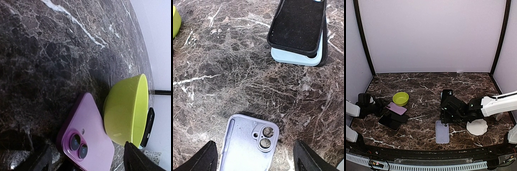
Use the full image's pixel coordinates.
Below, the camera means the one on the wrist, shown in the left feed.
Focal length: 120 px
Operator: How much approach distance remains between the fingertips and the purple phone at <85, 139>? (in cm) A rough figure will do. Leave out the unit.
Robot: 2
